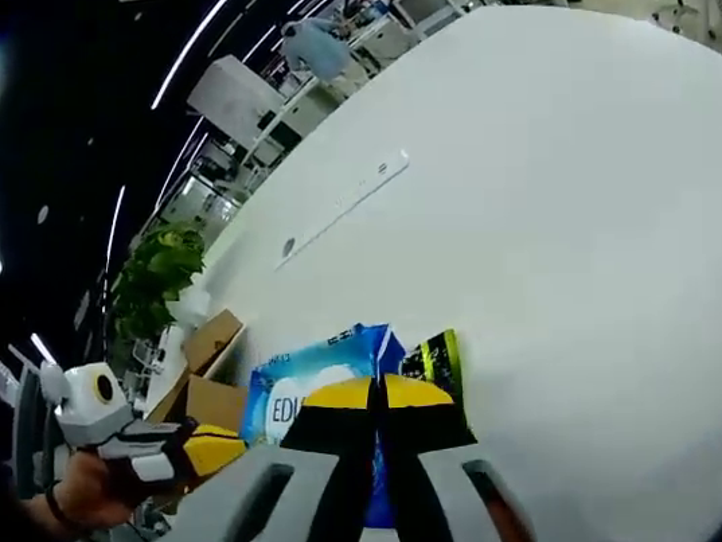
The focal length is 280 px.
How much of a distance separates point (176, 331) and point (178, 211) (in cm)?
564.9

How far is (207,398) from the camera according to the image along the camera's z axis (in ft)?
0.909

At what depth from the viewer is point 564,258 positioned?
0.153 metres

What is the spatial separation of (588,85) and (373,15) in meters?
5.530

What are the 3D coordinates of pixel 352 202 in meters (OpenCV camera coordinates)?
(-0.012, -0.097, 0.395)

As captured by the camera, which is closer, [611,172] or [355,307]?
[611,172]

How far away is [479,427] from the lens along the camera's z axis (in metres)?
0.146

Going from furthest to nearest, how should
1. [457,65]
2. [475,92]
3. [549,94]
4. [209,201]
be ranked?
[209,201]
[457,65]
[475,92]
[549,94]

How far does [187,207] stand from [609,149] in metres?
6.739

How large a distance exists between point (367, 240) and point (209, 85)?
5.824 metres

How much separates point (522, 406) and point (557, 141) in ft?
0.723

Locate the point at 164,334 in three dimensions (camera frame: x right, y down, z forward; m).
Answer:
(-1.162, 0.392, 1.356)

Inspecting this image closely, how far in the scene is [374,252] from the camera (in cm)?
30.5

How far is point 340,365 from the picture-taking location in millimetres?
164

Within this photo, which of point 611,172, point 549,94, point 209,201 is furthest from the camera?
point 209,201

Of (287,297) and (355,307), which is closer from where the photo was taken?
(355,307)

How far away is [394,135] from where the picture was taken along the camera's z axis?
16.33 inches

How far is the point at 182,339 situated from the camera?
0.874m

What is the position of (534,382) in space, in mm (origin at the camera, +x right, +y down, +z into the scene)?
(101, 68, 135)

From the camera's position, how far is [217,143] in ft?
16.431

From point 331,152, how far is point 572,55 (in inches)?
20.20

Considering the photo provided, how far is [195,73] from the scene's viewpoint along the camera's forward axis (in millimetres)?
3643

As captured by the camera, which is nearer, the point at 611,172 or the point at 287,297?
the point at 611,172
